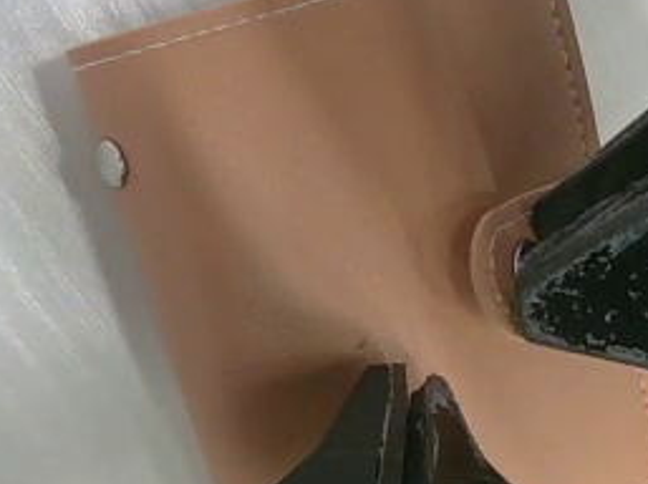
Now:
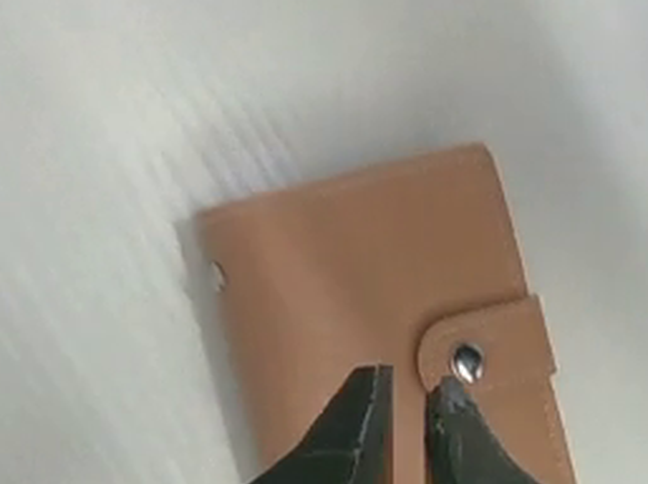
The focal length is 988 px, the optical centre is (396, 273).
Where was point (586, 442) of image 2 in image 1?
out of view
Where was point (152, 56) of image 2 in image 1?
out of view
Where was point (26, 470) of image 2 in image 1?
out of view
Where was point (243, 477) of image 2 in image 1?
[181, 464]
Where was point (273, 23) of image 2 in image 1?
out of view
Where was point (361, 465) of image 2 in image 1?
on the gripper
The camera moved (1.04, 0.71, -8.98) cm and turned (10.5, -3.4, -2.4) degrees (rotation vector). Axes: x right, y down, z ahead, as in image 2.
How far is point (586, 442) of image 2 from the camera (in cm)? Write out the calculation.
Match in image 1: out of view, so can't triangulate
Depth by eye ~ 28.0 cm
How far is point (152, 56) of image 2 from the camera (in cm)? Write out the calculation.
Match in image 1: out of view, so can't triangulate
Depth by eye ~ 23.3 cm
